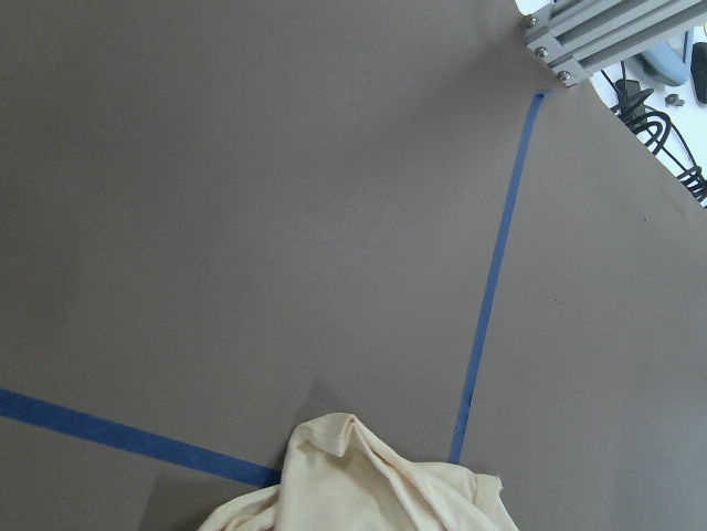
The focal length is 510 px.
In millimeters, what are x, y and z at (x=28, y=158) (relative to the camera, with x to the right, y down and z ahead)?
(-142, -48, 224)

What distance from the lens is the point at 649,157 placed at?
535 mm

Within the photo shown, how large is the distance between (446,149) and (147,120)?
0.671ft

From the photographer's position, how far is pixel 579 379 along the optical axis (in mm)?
422

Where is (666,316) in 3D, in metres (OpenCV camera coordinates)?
(0.314, 0.049, 0.515)

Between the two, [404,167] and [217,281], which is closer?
[217,281]

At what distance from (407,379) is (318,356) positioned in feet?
0.215

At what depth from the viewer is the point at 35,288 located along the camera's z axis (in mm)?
220

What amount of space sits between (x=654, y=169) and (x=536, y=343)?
27.6 cm

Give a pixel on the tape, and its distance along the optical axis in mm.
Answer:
(492, 277), 379 mm

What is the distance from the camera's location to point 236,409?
0.261 m

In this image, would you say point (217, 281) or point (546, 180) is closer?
point (217, 281)

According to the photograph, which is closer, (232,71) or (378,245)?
(232,71)

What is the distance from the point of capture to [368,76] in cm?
33.7

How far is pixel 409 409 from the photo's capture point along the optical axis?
32.2 cm

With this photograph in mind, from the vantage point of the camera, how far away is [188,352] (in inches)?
9.91

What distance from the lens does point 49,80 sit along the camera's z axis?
23.2 centimetres

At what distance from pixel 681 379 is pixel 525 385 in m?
0.240
